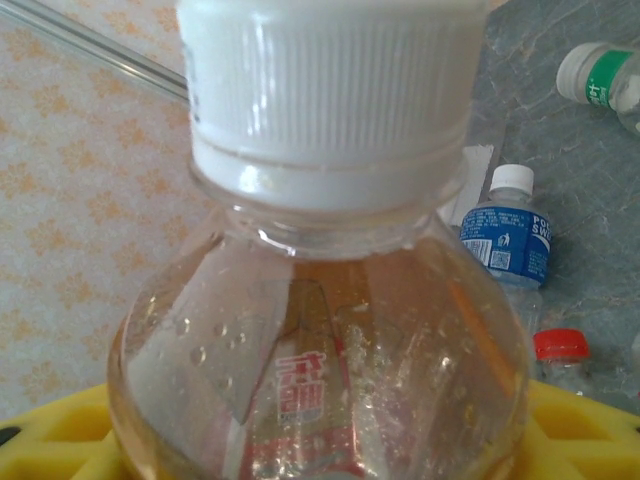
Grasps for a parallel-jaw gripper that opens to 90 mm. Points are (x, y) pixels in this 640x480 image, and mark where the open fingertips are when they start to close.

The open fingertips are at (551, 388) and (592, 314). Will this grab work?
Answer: Yes

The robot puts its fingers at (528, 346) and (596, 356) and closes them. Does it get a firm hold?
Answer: No

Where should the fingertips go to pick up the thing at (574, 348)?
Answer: [[540, 397], [609, 305]]

